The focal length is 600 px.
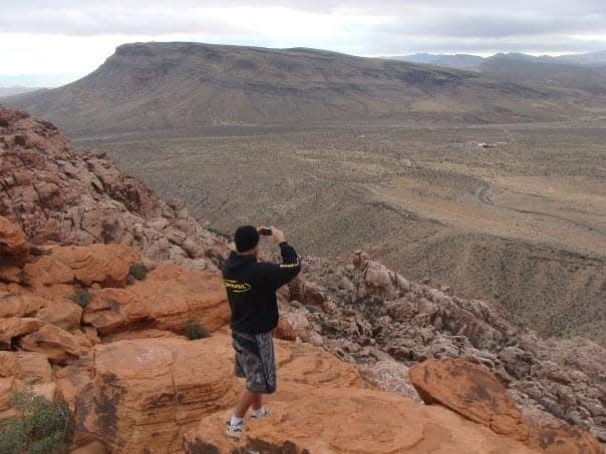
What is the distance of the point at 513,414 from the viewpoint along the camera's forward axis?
7.78m

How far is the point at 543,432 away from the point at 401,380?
4.24 meters

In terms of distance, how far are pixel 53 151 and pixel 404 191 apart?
27.2m

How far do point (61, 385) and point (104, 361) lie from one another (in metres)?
1.00

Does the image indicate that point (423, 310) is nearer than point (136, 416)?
No

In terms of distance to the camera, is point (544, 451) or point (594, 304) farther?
point (594, 304)

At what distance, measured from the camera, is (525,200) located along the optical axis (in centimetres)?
3969

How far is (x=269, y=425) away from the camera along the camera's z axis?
588 centimetres

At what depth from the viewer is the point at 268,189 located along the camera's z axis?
144 ft

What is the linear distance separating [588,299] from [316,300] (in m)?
12.1

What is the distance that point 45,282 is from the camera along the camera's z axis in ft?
35.5

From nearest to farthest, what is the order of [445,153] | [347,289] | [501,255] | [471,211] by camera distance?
[347,289], [501,255], [471,211], [445,153]

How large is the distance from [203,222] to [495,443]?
1196 inches

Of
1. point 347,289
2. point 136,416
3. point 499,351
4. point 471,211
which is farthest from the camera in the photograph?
point 471,211

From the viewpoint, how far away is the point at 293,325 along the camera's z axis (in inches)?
523

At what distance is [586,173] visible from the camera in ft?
162

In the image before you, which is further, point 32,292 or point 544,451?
point 32,292

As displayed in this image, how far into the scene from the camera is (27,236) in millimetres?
13633

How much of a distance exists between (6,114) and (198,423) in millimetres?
16878

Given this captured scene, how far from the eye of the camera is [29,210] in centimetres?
1494

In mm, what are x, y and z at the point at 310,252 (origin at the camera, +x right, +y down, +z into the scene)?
(369, 1230, 29328)

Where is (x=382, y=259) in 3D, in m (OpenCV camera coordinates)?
(3.65, 1.47, 27.39)

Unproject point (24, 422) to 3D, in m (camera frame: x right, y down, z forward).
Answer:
(-2.98, 2.10, 6.41)
